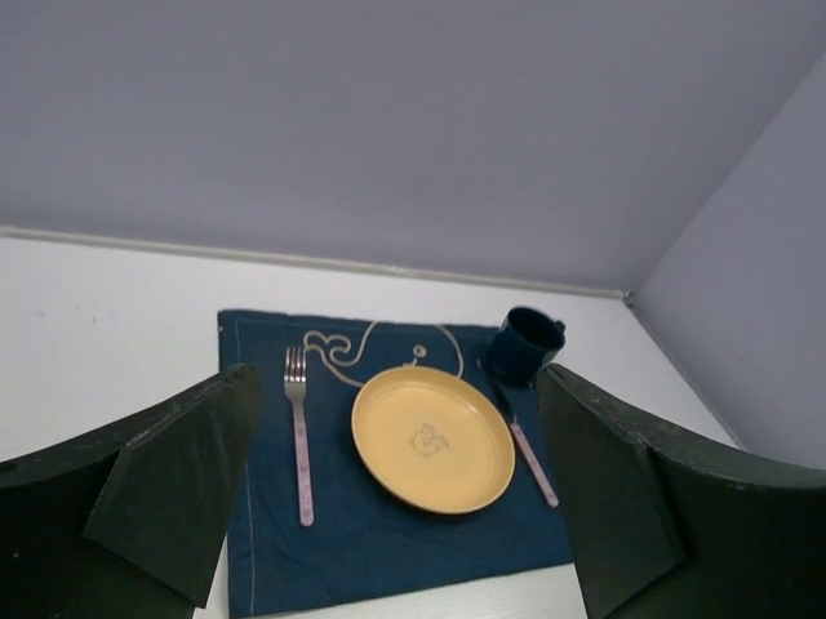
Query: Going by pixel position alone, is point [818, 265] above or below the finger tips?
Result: above
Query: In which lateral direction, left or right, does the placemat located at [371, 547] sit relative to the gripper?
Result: left
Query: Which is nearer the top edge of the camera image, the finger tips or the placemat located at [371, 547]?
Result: the finger tips
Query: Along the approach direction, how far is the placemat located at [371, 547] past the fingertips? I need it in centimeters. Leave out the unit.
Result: 4.9
